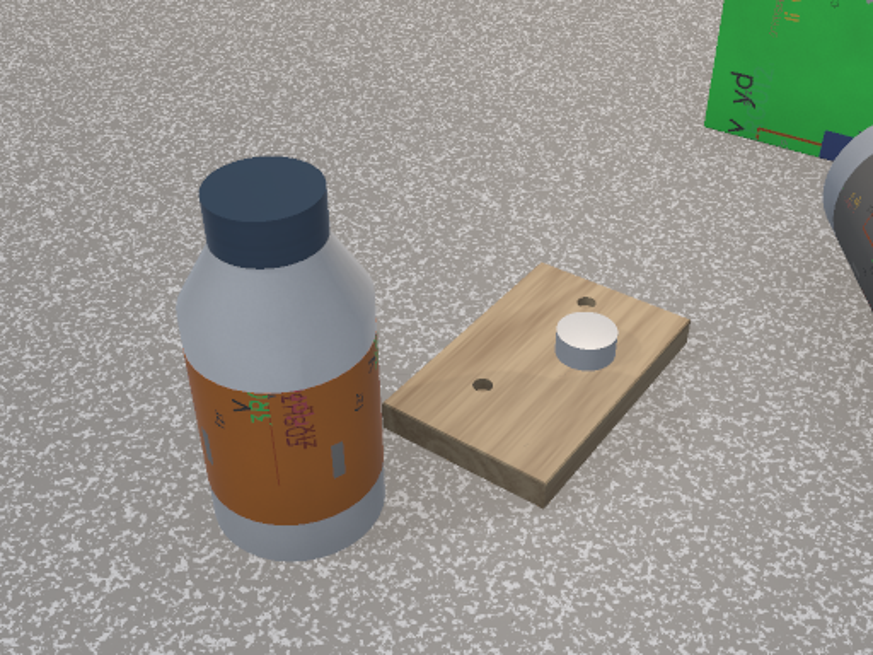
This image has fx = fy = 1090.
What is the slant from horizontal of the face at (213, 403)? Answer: 90 degrees
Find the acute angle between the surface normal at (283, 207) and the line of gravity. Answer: 1 degree
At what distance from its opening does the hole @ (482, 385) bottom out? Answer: 0.5 cm
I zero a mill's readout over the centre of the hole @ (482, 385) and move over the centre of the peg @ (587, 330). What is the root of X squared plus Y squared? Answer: 3.8 cm
